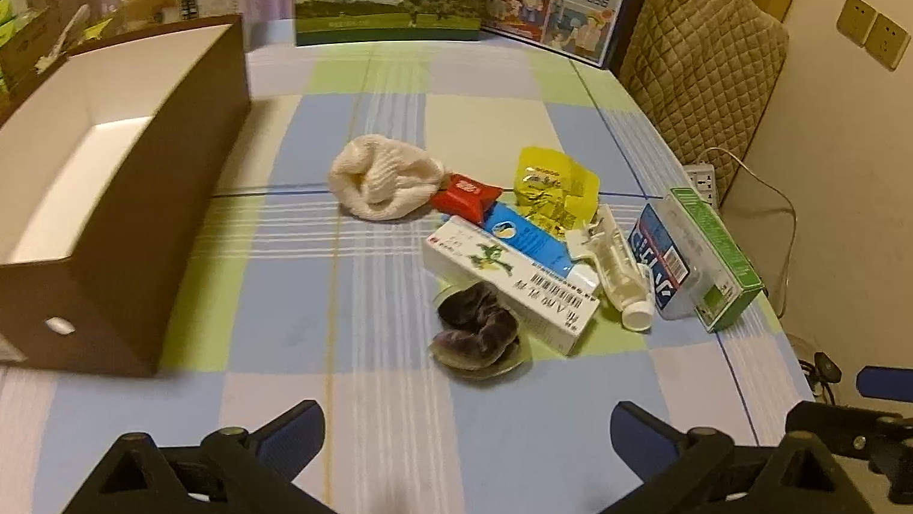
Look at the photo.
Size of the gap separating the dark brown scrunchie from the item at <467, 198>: 0.072 metres
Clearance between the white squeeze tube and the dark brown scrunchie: 0.074 metres
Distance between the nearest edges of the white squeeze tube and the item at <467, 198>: 0.062 metres
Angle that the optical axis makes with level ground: 48°
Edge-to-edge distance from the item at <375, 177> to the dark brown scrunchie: 0.100 metres
